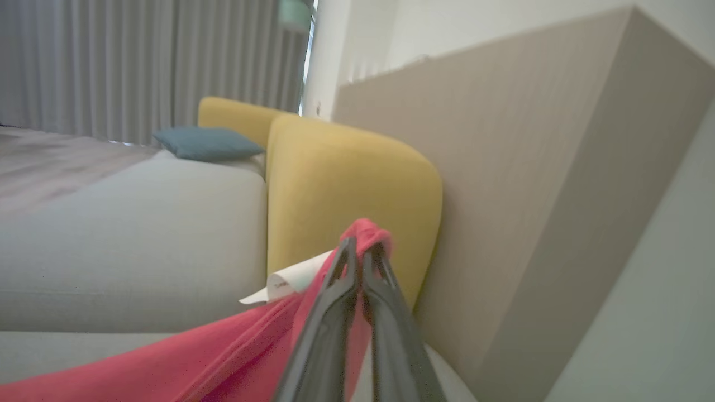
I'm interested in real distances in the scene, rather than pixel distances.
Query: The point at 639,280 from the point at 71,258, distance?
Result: It's about 3.4 ft.
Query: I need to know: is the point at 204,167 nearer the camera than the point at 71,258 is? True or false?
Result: false
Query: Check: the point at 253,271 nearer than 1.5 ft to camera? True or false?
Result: false
